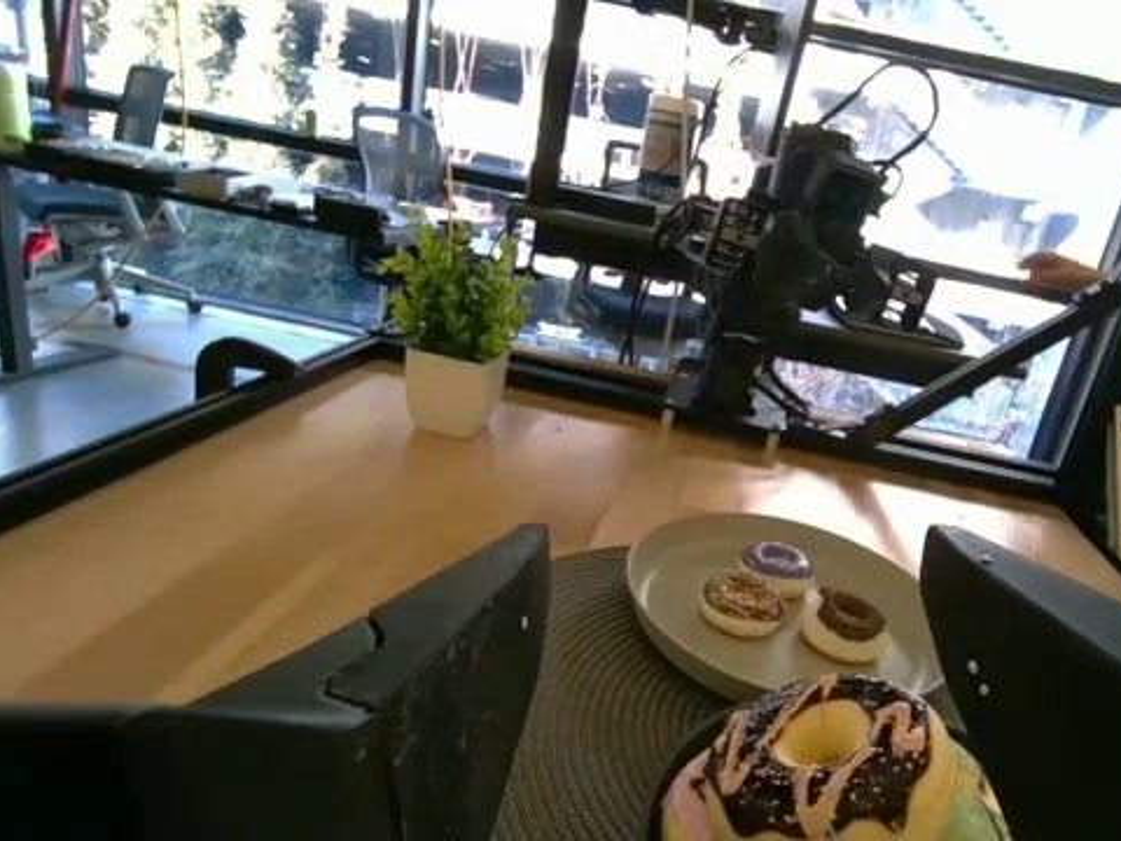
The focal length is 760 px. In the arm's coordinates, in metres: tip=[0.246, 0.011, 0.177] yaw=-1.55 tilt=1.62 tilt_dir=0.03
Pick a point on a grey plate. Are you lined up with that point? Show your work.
Grey plate: pixel (739, 666)
Where the gripper would land if it went straight down: below the picture
Error right in the picture ≈ 0.061 m
Error up in the picture ≈ 0.250 m
Picture right, in the arm's axes = (cos(yaw), sin(yaw)) = (cos(-1.55), sin(-1.55)) = (0.021, -1.000)
Picture up, in the arm's axes = (-sin(yaw), cos(yaw)) = (1.000, 0.021)
Move = error right × picture right + error up × picture up = 0.061 × (0.021, -1.000) + 0.250 × (1.000, 0.021) = (0.251, -0.056) m
Goal = tip + move = (0.246, 0.011) + (0.251, -0.056) = (0.497, -0.045) m
Distance to move = √(0.251² + (-0.056)²) = 0.257 m
Lined up (within 0.02 m)? 0.257 ≥ 0.02, so no
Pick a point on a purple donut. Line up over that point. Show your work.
Purple donut: pixel (774, 559)
Where the gripper would land if it went straight down: below the picture
Error right in the picture ≈ 0.088 m
Error up in the picture ≈ 0.350 m
Picture right, in the arm's axes = (cos(yaw), sin(yaw)) = (cos(-1.55), sin(-1.55)) = (0.021, -1.000)
Picture up, in the arm's axes = (-sin(yaw), cos(yaw)) = (1.000, 0.021)
Move = error right × picture right + error up × picture up = 0.088 × (0.021, -1.000) + 0.350 × (1.000, 0.021) = (0.352, -0.081) m
Goal = tip + move = (0.246, 0.011) + (0.352, -0.081) = (0.598, -0.070) m
Distance to move = √(0.352² + (-0.081)²) = 0.361 m
Lined up already (within 0.02 m)? 0.361 ≥ 0.02, so no
